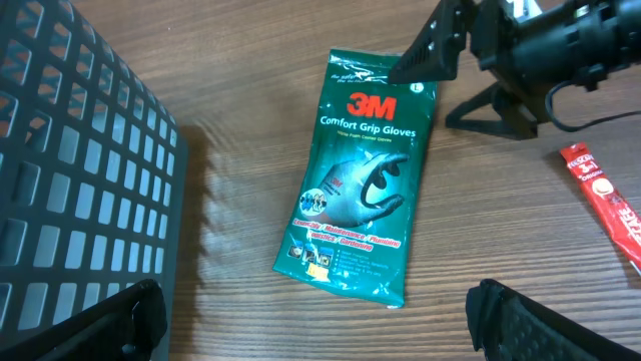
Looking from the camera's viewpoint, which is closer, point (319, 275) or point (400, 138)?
point (319, 275)

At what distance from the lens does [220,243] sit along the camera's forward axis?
1.274 ft

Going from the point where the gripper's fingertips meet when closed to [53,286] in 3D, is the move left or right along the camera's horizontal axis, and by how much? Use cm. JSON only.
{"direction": "left", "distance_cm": 18.0}

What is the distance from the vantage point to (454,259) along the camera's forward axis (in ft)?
1.107

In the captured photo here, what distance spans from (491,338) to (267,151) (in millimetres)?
355

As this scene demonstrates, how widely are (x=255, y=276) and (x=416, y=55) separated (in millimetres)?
280

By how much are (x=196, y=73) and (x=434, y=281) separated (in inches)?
16.57

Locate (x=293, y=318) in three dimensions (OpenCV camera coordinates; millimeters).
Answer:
(-30, 147, 348)

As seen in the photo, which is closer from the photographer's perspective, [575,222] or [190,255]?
[575,222]

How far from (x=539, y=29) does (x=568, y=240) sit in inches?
8.48

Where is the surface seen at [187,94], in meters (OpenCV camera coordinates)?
(-0.193, -0.125, 0.466)

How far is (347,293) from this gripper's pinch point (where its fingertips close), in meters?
0.252

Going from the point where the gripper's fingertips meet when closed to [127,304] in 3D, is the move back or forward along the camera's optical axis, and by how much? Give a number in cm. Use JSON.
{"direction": "back", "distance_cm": 1.7}

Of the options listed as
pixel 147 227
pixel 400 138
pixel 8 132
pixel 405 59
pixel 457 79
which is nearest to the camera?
pixel 8 132

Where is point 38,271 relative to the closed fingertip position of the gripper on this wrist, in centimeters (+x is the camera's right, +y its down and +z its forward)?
(-18.1, 2.4, 11.2)

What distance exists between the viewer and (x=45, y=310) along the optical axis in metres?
0.209

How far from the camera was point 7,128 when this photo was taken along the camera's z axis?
0.193 meters

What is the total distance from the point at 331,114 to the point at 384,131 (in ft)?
0.221

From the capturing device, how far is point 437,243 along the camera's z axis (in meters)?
0.345

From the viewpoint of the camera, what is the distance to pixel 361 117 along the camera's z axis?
38.8cm

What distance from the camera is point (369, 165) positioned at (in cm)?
36.8

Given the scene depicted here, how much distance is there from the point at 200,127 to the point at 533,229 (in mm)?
418

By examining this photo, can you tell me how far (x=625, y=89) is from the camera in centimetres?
35.8

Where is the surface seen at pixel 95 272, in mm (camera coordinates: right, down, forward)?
(-177, 71, 252)

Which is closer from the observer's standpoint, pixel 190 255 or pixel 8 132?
pixel 8 132

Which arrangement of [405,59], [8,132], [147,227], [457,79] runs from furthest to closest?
[457,79] → [147,227] → [405,59] → [8,132]

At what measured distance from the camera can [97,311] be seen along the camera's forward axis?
0.072 meters
